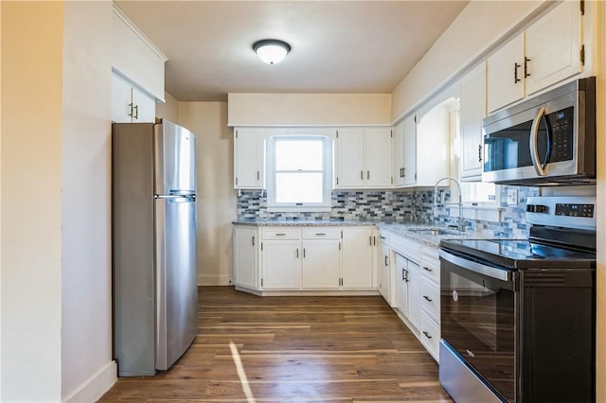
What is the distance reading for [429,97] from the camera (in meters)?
3.10

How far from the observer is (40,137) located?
1732mm

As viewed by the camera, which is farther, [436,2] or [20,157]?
[436,2]

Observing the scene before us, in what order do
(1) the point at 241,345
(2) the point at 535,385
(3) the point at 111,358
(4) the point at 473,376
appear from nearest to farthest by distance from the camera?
1. (2) the point at 535,385
2. (4) the point at 473,376
3. (3) the point at 111,358
4. (1) the point at 241,345

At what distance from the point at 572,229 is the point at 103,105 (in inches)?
105

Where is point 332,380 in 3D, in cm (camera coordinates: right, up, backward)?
(19, -116, -219)

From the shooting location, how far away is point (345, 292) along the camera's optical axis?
405 cm

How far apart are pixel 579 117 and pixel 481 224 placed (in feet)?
4.92

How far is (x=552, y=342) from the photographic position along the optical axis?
1.38 metres

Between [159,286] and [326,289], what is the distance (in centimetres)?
219

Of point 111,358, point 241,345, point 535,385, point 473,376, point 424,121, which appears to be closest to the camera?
point 535,385

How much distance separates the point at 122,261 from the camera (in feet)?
7.32

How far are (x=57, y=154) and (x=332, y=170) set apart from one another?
3.11 metres

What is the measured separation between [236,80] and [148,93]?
3.82 feet

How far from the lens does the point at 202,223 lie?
464 centimetres

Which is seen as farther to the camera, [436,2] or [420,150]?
[420,150]

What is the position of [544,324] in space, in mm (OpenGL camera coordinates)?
(986, -504, -1380)

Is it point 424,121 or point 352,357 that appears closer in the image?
point 352,357

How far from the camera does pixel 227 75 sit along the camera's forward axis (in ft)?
11.9

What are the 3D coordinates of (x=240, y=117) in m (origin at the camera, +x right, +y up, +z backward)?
(-0.79, 1.05, -4.26)

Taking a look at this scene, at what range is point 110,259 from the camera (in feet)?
7.20

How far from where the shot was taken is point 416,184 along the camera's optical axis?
352cm

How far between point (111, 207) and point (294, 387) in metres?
1.65
